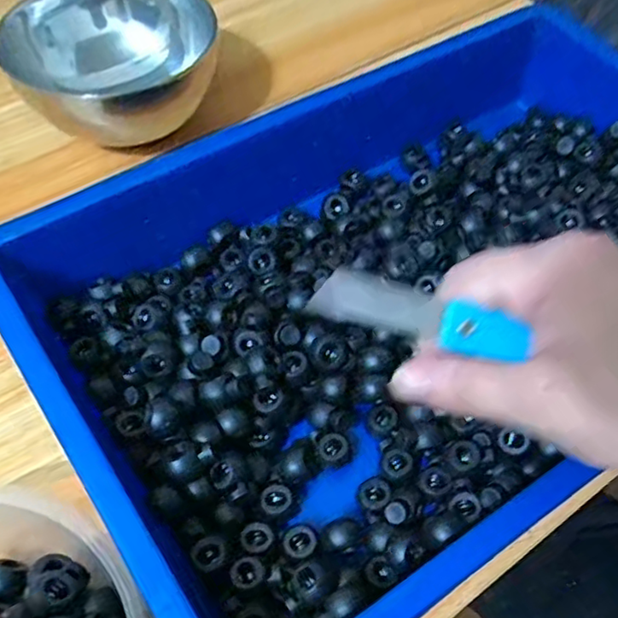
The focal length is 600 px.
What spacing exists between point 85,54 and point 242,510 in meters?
0.306

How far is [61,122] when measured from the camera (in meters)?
0.392

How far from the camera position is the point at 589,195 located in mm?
339

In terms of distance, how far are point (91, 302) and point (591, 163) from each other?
0.286 m

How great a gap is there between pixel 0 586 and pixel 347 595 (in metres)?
0.142

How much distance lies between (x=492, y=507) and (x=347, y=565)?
6.6 cm

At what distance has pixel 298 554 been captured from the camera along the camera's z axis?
0.244 metres

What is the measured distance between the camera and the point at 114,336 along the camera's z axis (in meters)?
0.293

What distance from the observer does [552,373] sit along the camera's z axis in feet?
0.564

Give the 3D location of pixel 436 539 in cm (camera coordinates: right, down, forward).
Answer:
(5.3, 9.6, 22.8)

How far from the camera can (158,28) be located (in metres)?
0.425

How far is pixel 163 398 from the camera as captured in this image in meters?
0.269

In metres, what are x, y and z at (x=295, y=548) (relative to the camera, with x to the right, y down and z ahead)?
(-0.005, 0.106, 0.247)

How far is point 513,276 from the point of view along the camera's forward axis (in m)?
0.190

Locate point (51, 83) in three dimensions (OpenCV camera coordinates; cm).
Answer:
(-14.9, -12.7, 40.0)

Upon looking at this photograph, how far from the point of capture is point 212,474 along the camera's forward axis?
256mm
